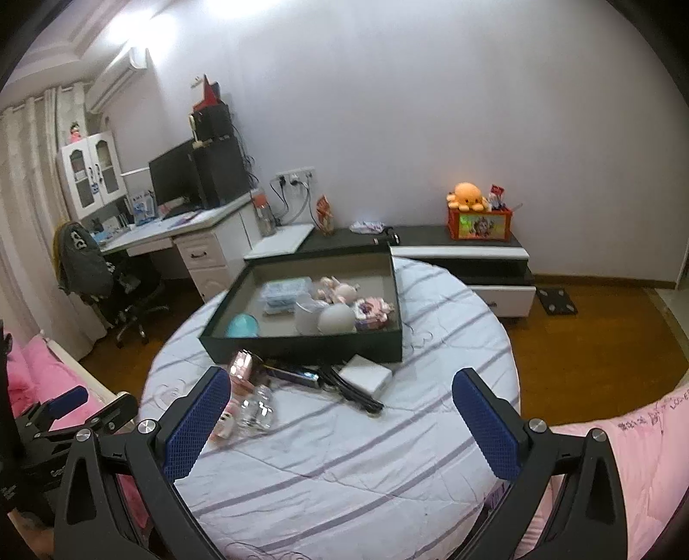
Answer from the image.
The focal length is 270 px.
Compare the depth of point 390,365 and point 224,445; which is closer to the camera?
Point 224,445
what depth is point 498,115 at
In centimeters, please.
97.2 cm
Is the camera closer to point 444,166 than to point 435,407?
No
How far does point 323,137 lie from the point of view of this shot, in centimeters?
127.0 cm
